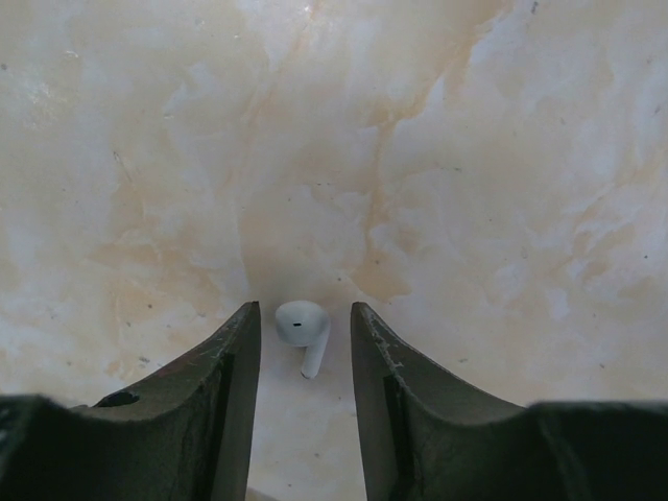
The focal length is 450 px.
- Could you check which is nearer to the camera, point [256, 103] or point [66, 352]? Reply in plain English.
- Between point [256, 103] and point [66, 352], the lens is nearest to point [256, 103].
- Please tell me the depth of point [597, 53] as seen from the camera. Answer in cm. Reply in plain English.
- Point [597, 53] sits 13.4 cm from the camera.
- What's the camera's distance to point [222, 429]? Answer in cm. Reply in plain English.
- The distance from the camera to point [222, 429] comes out to 8.5 cm.
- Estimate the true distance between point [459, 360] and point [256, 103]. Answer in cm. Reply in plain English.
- Point [459, 360] and point [256, 103] are 11.5 cm apart.
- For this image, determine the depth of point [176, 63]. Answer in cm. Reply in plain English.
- In camera coordinates, point [176, 63] has a depth of 12.6 cm.
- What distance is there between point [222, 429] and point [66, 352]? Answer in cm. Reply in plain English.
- The distance separating point [222, 429] and point [66, 352] is roughly 10.3 cm.
